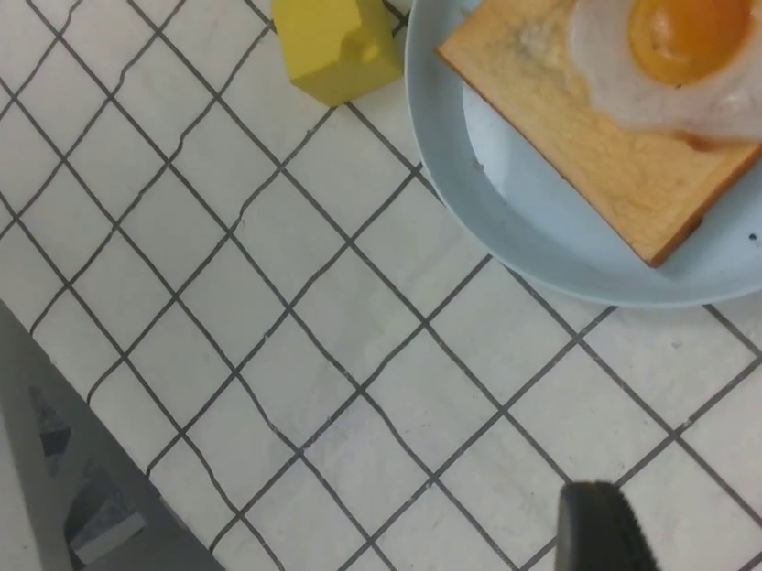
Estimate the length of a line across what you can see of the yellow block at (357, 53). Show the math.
Actual span ~ 4.7 cm
Edges: (282, 53), (400, 53)
Span in the image = 400 - 282 = 118 px
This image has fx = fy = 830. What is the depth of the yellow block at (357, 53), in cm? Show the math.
Depth = focal length * actual span / span in the image = 830 * 4.7 / 118 = 33.1 cm
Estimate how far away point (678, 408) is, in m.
0.297
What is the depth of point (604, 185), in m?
0.294
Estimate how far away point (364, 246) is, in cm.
34.9
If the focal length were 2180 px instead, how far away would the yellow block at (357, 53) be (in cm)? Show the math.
Depth = focal length * actual span / span in the image = 2180 * 4.7 / 118 = 86.8 cm
